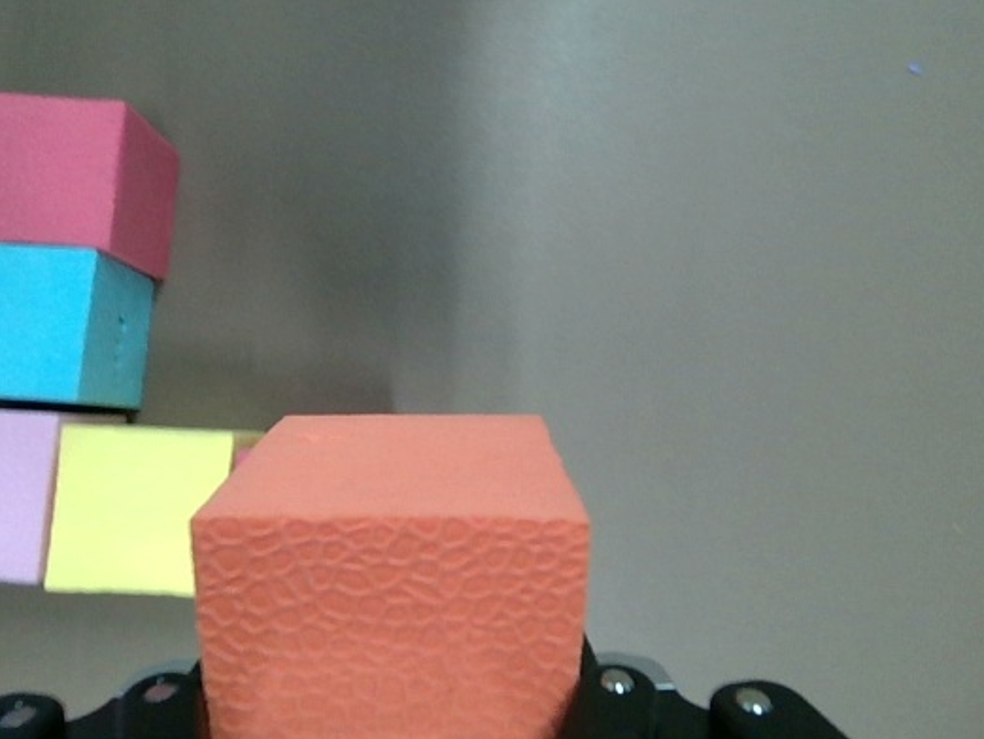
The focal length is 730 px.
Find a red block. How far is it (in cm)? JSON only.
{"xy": [63, 171], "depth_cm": 28.1}
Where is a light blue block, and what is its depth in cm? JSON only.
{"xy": [33, 322], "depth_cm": 26.9}
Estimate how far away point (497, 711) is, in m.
0.11
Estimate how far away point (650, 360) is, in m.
0.33
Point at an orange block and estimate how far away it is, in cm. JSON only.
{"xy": [395, 562], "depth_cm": 10.4}
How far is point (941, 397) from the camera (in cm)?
32.9
